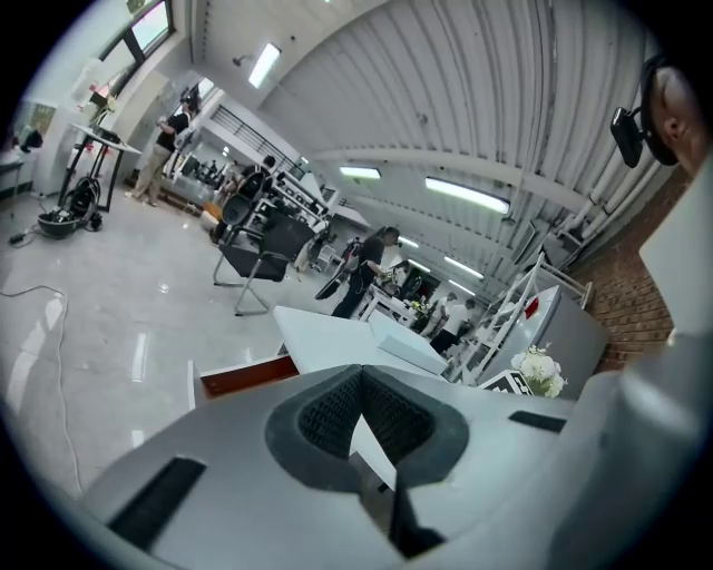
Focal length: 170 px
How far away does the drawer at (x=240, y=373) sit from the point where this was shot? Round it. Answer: In camera coordinates, the drawer at (x=240, y=373) has a depth of 0.4 meters.
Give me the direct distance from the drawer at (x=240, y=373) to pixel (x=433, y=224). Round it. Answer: distance from the drawer at (x=240, y=373) to pixel (x=433, y=224) is roughly 4.5 meters
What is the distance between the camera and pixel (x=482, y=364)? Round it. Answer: Along the camera's viewing axis, pixel (x=482, y=364) is 1.2 meters out.
